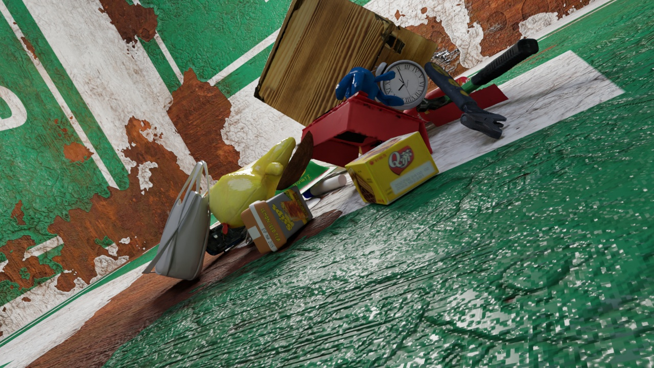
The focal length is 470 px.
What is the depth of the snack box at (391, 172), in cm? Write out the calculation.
Edges: (357, 190), (428, 149)
Real size ≈ 11.0 cm
Size in pixels = √((428 − 357)² + (190 − 149)²) = 82 px
Distance = focal length × real size ÷ size in pixels = 470 × 11.0 ÷ 82 = 63.0 cm
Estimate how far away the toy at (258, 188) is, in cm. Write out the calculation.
Edges: (214, 216), (295, 140)
Real size ≈ 19.4 cm
Size in pixels = √((295 − 214)² + (216 − 140)²) = 111 px
Distance = focal length × real size ÷ size in pixels = 470 × 19.4 ÷ 111 = 82.1 cm
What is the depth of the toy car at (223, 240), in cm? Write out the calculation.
Edges: (206, 251), (246, 229)
Real size ≈ 9.3 cm
Size in pixels = √((246 − 206)² + (251 − 229)²) = 46 px
Distance = focal length × real size ÷ size in pixels = 470 × 9.3 ÷ 46 = 95.0 cm
